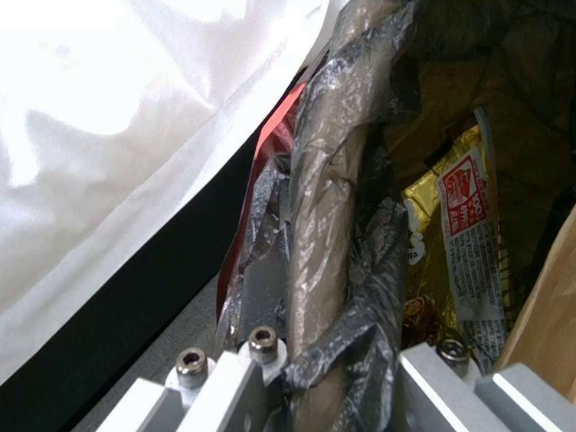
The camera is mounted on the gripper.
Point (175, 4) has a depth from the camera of 26.7 cm.
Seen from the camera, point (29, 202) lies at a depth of 23.4 cm.
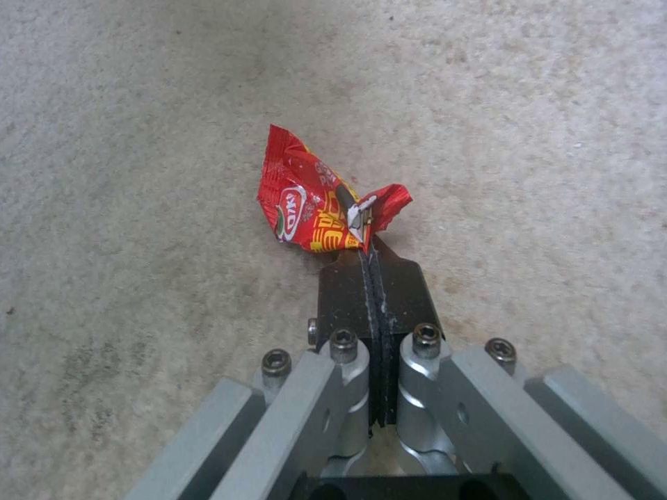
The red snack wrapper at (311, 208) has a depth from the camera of 13.0 cm.
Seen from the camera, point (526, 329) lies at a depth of 12.3 cm.
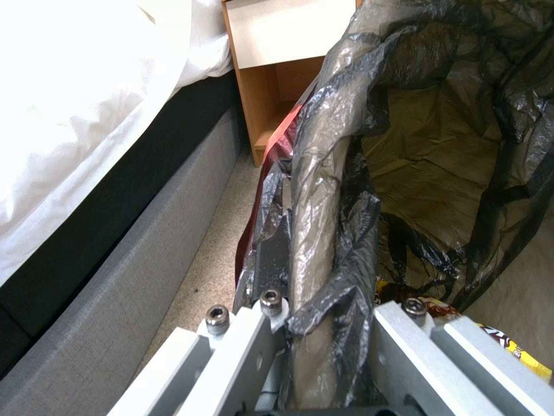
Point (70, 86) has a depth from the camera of 36.9 cm.
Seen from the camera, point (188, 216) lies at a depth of 65.2 cm.
